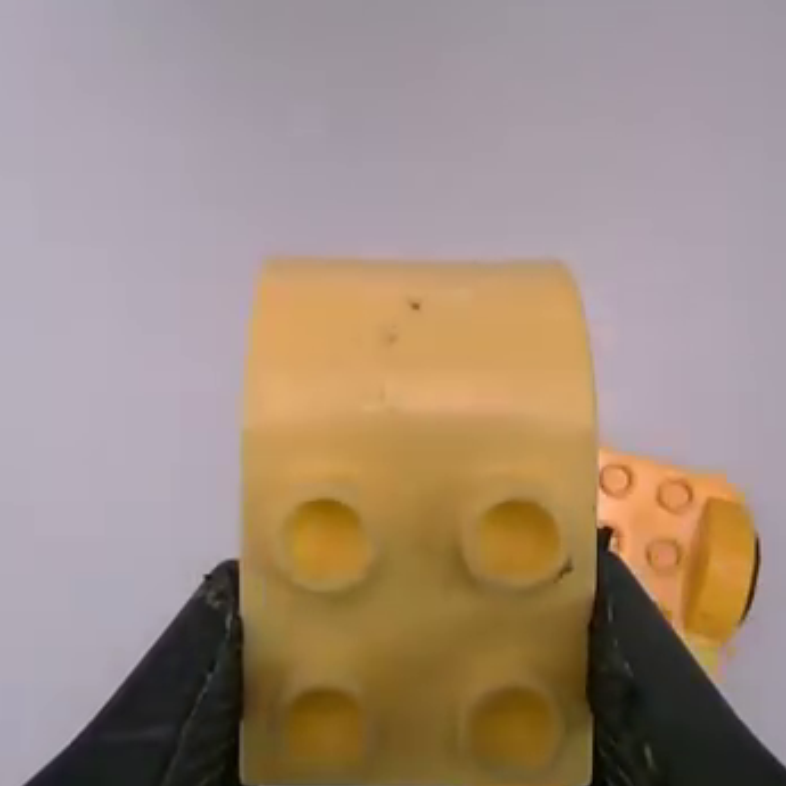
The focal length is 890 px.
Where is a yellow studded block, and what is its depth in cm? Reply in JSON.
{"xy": [420, 475], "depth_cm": 8.1}
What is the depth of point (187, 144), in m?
0.305
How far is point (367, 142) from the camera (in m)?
0.297
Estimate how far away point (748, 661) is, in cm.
24.0
